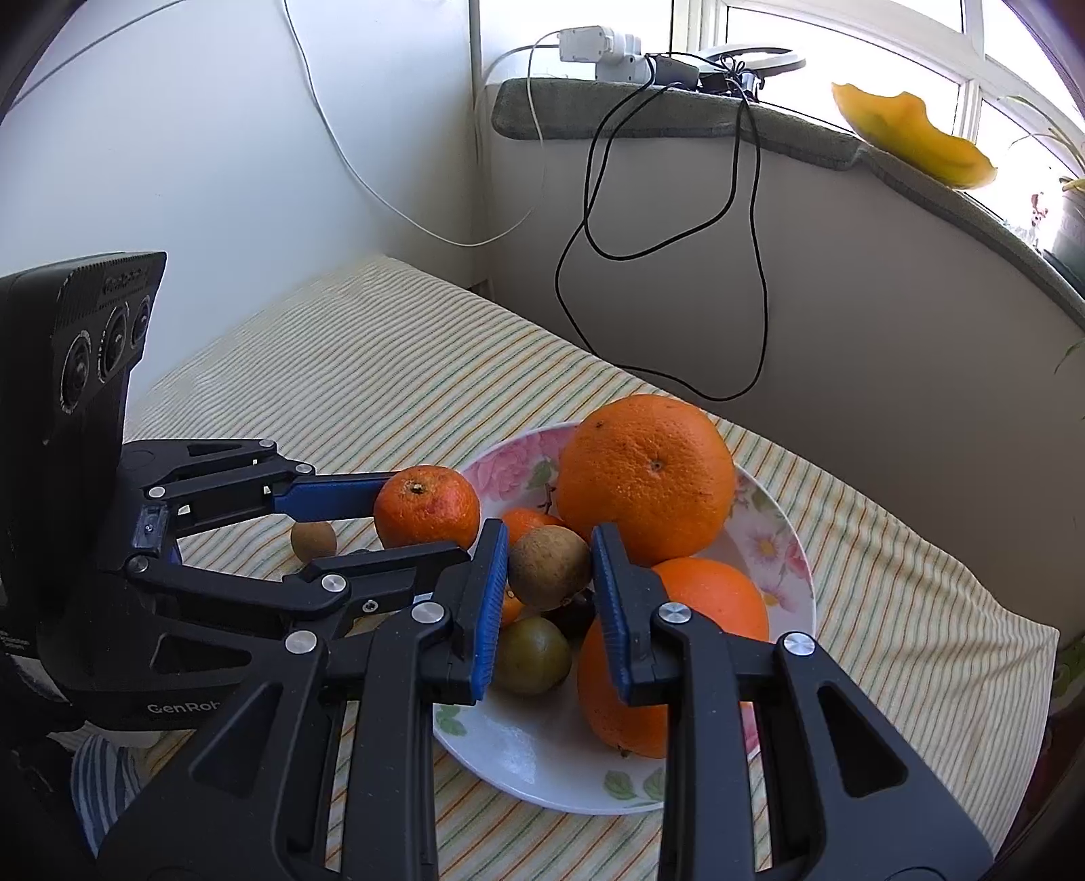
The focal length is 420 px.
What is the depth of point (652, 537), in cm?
14.3
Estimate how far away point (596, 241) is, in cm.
44.7
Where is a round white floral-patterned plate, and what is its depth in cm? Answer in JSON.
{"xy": [533, 747], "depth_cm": 11.9}
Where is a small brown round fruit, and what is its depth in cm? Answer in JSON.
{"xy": [551, 558], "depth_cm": 11.0}
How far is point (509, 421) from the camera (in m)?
0.26
